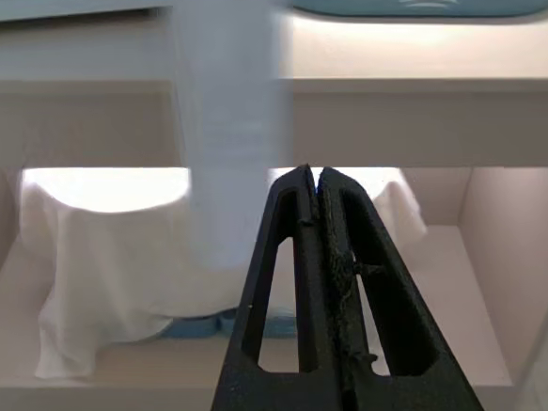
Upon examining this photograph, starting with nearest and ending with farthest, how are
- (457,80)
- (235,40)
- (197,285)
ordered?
(235,40) → (457,80) → (197,285)

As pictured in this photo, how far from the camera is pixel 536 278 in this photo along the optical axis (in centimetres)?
80.6

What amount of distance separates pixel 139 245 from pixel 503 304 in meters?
0.54

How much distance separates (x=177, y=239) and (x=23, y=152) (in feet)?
0.87

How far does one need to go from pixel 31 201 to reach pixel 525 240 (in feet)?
2.25

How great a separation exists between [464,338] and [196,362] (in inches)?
16.06

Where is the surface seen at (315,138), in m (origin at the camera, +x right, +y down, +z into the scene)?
(0.038, -0.062, 0.584)

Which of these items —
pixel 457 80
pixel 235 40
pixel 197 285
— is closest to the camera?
pixel 235 40

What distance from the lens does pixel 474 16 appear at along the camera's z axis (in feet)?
2.12

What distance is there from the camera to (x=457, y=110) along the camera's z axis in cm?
56.7

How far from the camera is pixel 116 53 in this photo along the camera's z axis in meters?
0.58

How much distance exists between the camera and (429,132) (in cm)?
58.2

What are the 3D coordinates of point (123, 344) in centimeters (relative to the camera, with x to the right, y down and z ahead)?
(-22.5, 20.8, 91.1)

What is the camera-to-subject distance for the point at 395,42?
60.1cm

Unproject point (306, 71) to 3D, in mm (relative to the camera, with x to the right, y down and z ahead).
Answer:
(28, -119, 554)

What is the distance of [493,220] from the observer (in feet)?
3.13

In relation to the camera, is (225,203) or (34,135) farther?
(34,135)

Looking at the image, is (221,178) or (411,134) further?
(411,134)

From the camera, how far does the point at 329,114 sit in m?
0.57

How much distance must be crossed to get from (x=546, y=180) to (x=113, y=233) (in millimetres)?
556

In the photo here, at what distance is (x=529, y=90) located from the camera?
1.821 ft

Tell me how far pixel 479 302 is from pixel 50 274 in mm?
706
